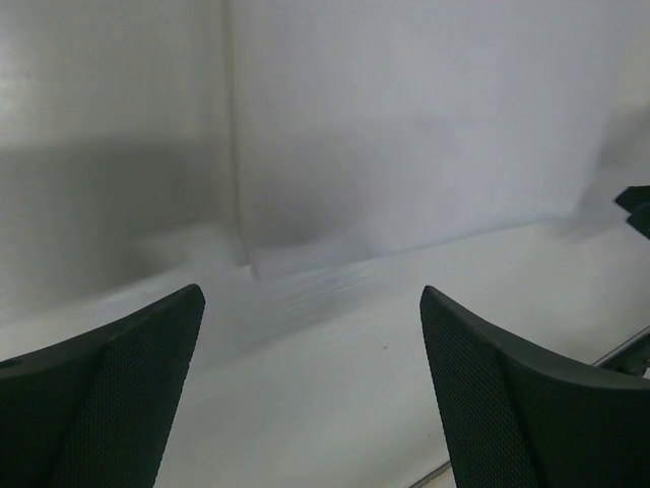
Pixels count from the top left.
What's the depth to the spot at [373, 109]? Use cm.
18.5 cm
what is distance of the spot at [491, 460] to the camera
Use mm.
85 mm
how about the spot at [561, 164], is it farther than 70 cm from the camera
No
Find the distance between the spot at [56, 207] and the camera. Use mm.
136 mm
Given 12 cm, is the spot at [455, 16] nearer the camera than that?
No
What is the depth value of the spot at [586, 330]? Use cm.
41.0 cm
